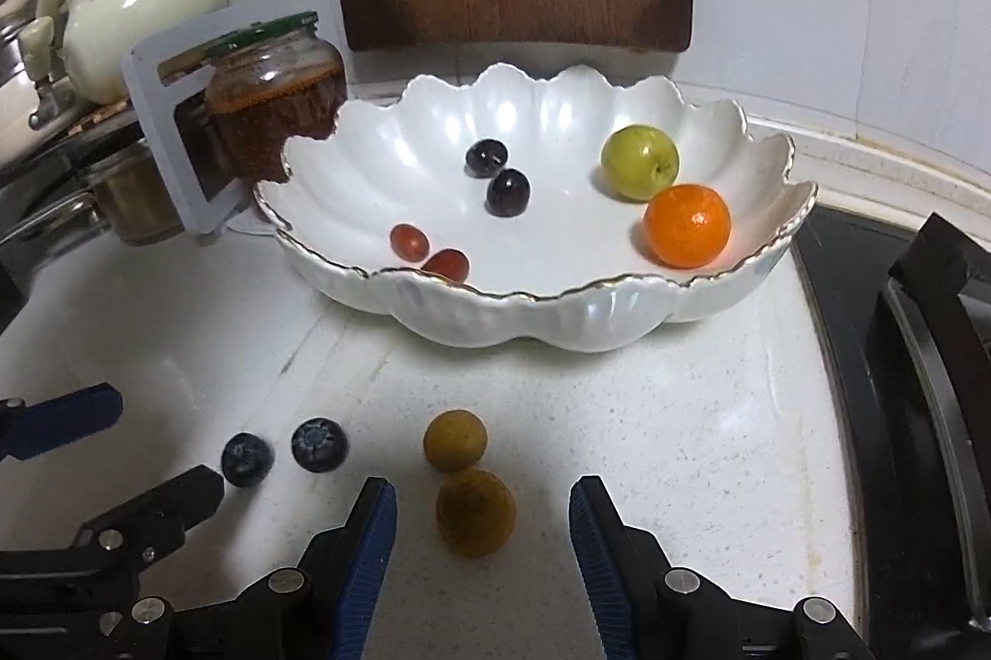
Operator: Suppose the lens is sharp at the distance of the green fruit located at (639, 156). Is the brown round fruit located at (473, 504) blurry from being behind the focus or in front of the focus?
A: in front of the focus B: behind the focus
Robot: A: in front of the focus
Operator: Which direction, left or right in the image, do you nudge the green fruit located at (639, 156) to move it nearer the brown round fruit located at (473, 504)?
A: left B: right
Robot: A: left
